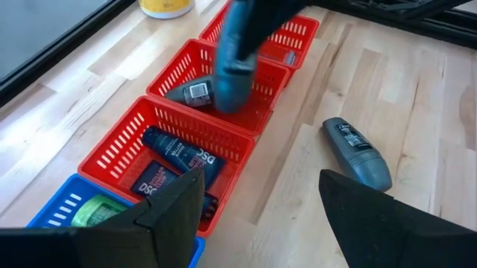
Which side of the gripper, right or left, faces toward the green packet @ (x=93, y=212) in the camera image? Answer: left
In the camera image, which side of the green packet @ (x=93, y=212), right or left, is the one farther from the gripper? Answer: left
